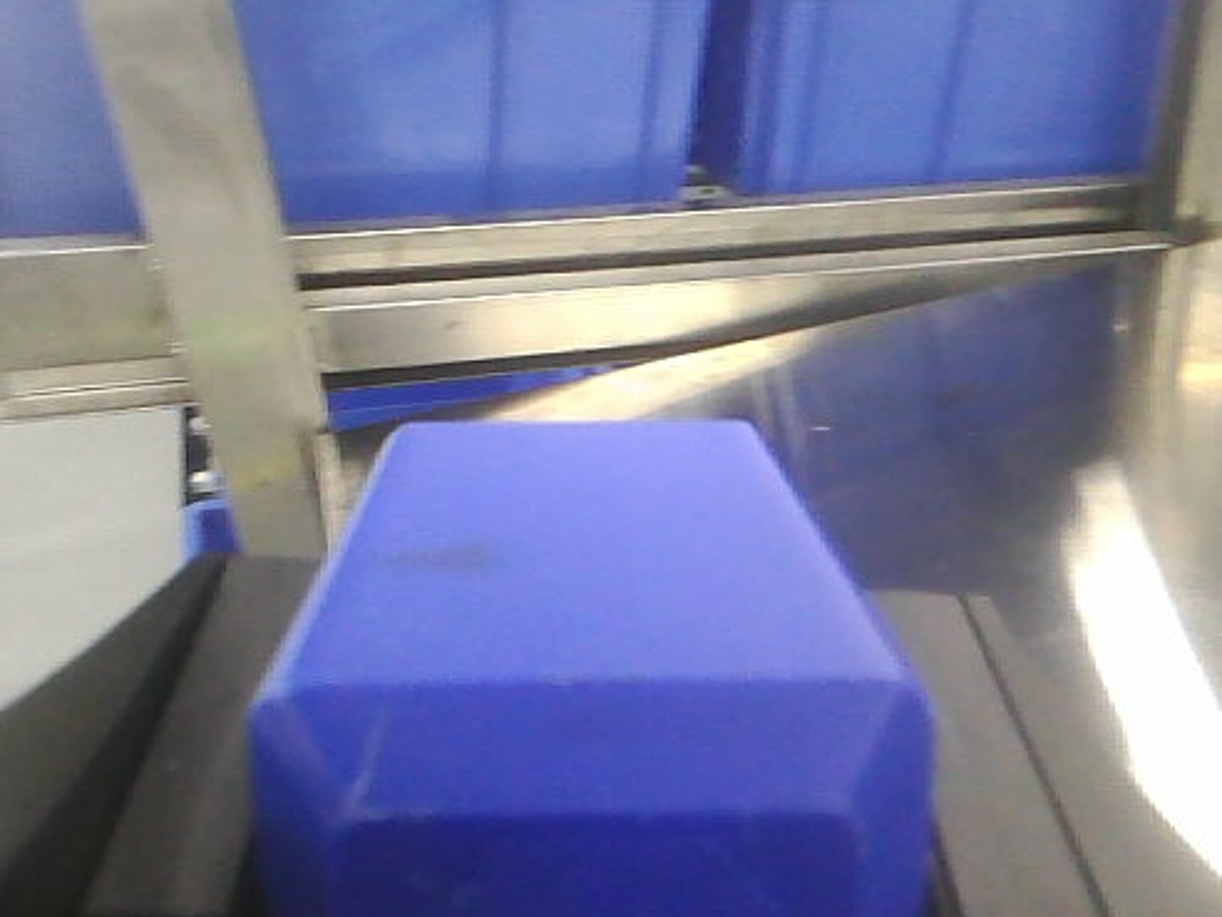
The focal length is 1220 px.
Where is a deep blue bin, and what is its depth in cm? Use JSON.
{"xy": [594, 731], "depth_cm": 7.4}
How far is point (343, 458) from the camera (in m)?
0.670
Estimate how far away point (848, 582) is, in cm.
9.0
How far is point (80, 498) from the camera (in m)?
2.010
